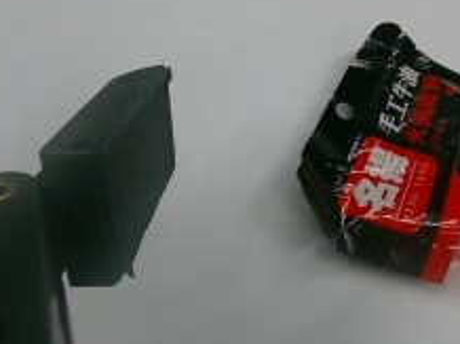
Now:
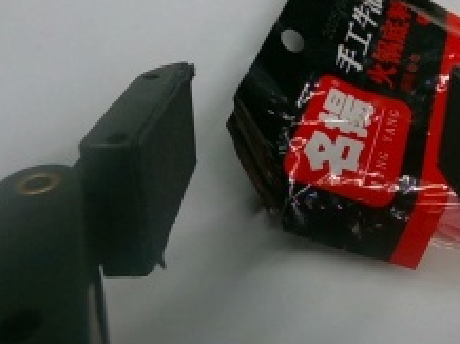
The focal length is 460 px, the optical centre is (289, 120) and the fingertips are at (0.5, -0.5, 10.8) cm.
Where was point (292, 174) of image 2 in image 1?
[343, 209]
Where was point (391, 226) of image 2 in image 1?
[420, 251]
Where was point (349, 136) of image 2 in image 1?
[387, 182]
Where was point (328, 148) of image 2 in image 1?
[371, 191]
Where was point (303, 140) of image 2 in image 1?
[352, 185]
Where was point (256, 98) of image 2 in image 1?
[318, 154]
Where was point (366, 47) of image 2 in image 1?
[403, 114]
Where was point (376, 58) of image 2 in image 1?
[411, 122]
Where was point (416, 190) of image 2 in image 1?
[438, 224]
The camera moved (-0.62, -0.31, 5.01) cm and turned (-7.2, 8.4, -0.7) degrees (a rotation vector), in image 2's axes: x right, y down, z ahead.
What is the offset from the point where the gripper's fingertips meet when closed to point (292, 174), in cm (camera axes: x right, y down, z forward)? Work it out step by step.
Match in image 1: (343, 209)
Lens distortion: small
Without the rotation = (343, 209) rotated by (7.2, -8.4, 0.7) degrees = (274, 150)
Shift in y = 150 - 174 = -24 px
Pixels from centre = 150 - 120 = 30 px
Depth = (focal length · move down - pixels from centre · move ahead) / shift = (460 · (-0.31) - 30 · 5.01) / (-24) = (-142.6 - 150.3) / (-24) = -292.9 / (-24) = 12.2 cm
Right of the camera = (x - centre x) · depth / focal length = (292 - 289) · 12.2 / 460 = 0.1 cm
Down from the camera = (y - centre y) · depth / focal length = (174 - 120) · 12.2 / 460 = 1.4 cm
Offset = (right, down, depth) - fingertips = (0.1, 1.4, 12.2) - (0.5, -0.5, 10.8) = (-0.4, 1.9, 1.4) cm
Between the fingers? no
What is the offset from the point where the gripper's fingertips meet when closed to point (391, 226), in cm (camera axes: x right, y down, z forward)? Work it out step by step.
Match in image 1: (420, 251)
Lens distortion: small
Without the rotation = (420, 251) rotated by (7.2, -8.4, 0.7) degrees = (346, 188)
Shift in x = 346 - 391 = -45 px
Pixels from centre = 346 - 289 = 57 px
Depth = (focal length · move right - pixels from centre · move ahead) / shift = (460 · (-0.62) - 57 · 5.01) / (-45) = (-285.2 - 285.57) / (-45) = -570.77 / (-45) = 12.7 cm
Right of the camera = (x - centre x) · depth / focal length = (391 - 289) · 12.7 / 460 = 2.8 cm
Down from the camera = (y - centre y) · depth / focal length = (226 - 120) · 12.7 / 460 = 2.9 cm
Offset = (right, down, depth) - fingertips = (2.8, 2.9, 12.7) - (0.5, -0.5, 10.8) = (2.3, 3.4, 1.9) cm
Between the fingers? no
